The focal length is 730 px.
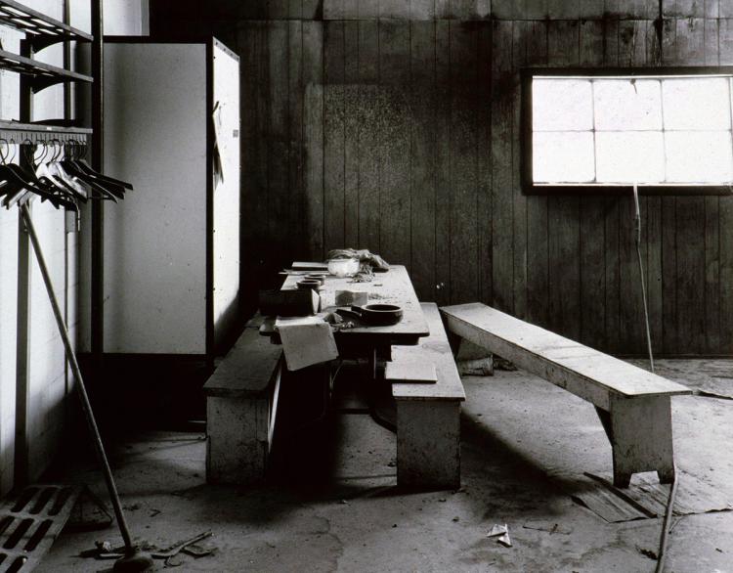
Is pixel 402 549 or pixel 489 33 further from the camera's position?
pixel 489 33

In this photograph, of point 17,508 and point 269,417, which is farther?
point 269,417

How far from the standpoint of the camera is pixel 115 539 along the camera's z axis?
8.50ft

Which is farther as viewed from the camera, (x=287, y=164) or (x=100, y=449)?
(x=287, y=164)

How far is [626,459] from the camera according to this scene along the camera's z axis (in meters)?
3.08

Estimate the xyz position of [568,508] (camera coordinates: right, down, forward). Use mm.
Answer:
(805, 886, 2893)

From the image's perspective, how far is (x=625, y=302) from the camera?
17.4ft

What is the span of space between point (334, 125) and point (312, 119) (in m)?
0.16

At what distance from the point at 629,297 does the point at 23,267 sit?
160 inches

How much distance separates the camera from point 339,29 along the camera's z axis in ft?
16.8

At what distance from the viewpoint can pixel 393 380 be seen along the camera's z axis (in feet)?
10.5

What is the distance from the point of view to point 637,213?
196 inches

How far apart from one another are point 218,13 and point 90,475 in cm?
334

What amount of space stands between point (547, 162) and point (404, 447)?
2.91m

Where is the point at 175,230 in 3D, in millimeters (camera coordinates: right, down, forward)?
(-999, -294, 3793)

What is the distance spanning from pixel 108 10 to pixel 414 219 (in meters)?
2.40

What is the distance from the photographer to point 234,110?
4.46m

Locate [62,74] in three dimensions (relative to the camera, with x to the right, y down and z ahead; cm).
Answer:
(-113, -79, 270)

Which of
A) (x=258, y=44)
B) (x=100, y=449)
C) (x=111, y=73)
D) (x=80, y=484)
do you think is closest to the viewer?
(x=100, y=449)

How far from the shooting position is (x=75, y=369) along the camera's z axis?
7.95 ft

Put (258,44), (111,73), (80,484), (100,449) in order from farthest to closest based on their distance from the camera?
(258,44), (111,73), (80,484), (100,449)

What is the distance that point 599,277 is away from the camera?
5.29 metres

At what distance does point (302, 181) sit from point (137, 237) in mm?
1681
